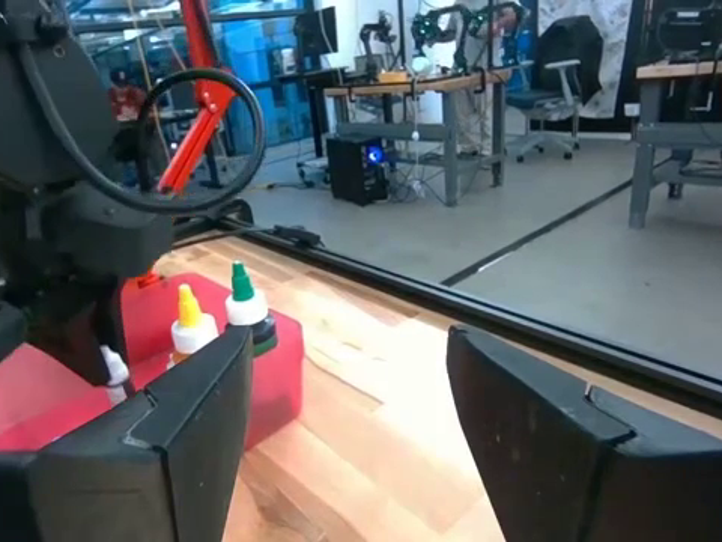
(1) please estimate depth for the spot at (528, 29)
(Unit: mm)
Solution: 4011
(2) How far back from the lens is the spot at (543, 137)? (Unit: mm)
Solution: 4327
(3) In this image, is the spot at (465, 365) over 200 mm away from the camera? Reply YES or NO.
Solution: NO
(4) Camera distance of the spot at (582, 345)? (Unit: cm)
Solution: 39.1
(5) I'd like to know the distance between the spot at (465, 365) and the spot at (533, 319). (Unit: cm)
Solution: 35.8
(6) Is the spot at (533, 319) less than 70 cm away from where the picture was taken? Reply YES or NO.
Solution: YES
